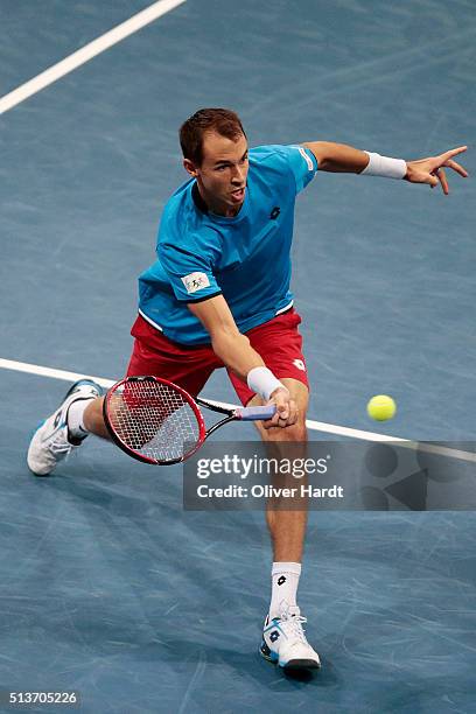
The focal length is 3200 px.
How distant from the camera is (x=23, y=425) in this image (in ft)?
52.9

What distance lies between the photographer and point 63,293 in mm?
18234

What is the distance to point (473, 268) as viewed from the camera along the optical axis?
19.0 m

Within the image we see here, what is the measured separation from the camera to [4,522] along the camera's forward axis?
47.6 feet

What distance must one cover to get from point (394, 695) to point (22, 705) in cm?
150

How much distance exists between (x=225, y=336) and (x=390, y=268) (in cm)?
614

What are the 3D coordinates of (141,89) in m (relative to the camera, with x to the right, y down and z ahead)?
(-0.67, -1.85, 22.17)

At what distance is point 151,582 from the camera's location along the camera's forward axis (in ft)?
45.4

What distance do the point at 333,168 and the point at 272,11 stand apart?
9232 millimetres

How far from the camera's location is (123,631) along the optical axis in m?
13.1

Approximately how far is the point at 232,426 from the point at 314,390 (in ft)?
2.28

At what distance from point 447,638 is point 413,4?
11478mm

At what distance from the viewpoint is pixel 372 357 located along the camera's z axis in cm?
1737

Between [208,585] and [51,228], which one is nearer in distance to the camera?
[208,585]

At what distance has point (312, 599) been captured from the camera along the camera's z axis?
13687 millimetres

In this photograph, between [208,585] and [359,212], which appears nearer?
[208,585]

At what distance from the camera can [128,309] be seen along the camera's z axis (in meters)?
18.1

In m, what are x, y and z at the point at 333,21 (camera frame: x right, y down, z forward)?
(0.70, -2.48, 23.66)

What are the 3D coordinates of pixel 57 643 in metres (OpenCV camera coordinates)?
(-0.72, 1.15, 12.87)

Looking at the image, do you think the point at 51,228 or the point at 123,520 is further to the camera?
the point at 51,228

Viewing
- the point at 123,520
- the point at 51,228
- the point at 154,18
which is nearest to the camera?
the point at 123,520

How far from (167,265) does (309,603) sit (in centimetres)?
158

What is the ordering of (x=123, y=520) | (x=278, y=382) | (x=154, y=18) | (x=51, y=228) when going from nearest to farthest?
1. (x=278, y=382)
2. (x=123, y=520)
3. (x=51, y=228)
4. (x=154, y=18)
